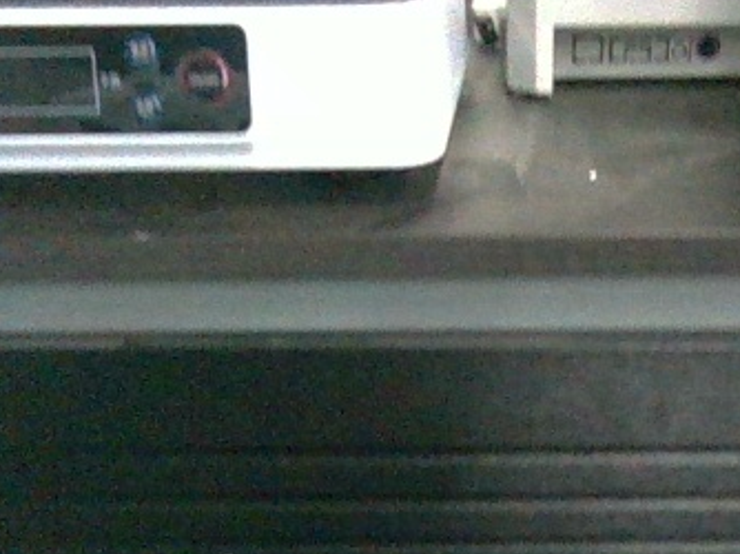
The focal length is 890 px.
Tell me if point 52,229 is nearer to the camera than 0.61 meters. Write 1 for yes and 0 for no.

1

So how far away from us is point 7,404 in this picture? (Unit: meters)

0.349 meters.

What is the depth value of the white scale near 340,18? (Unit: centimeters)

31.2 centimeters.

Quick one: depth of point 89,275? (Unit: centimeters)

32.7 centimeters.

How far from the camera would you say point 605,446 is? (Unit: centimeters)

32.7 centimeters.

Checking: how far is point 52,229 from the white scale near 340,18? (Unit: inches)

4.8 inches.

